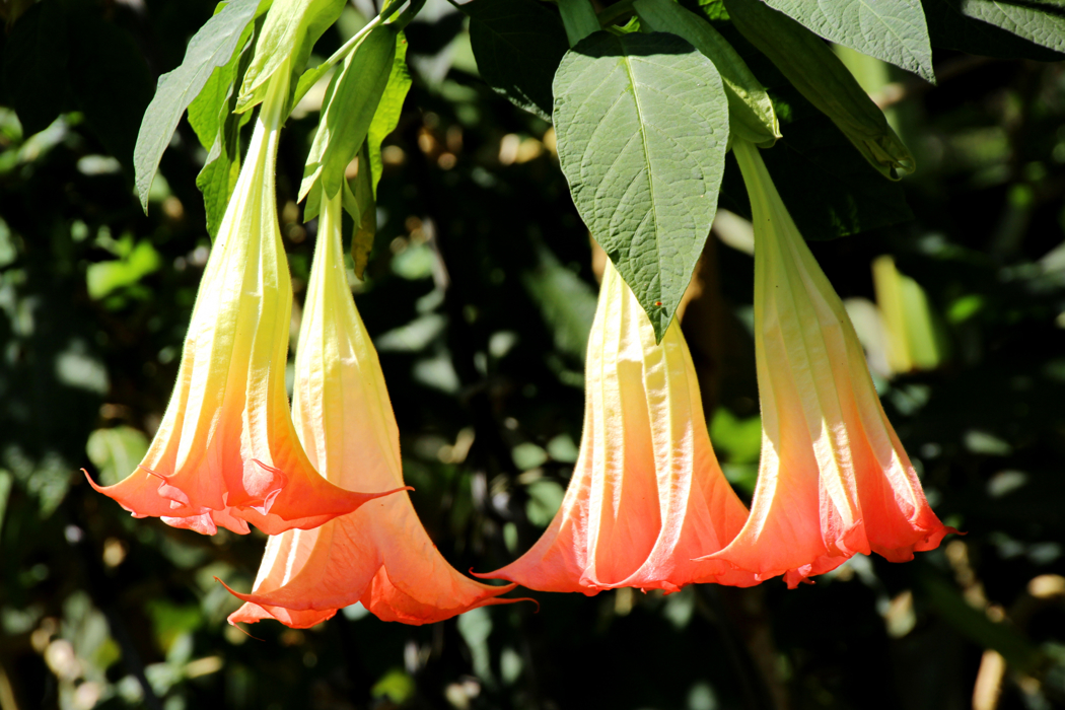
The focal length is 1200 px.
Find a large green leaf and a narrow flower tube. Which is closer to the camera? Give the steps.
Large green leaf: at (644, 155), depth ≈ 53.5 cm
Narrow flower tube: at (236, 381), depth ≈ 59.2 cm
Comparison: 53.5 < 59.2
Closer: large green leaf
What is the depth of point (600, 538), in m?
0.61
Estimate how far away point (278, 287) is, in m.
0.61
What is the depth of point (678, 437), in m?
0.62
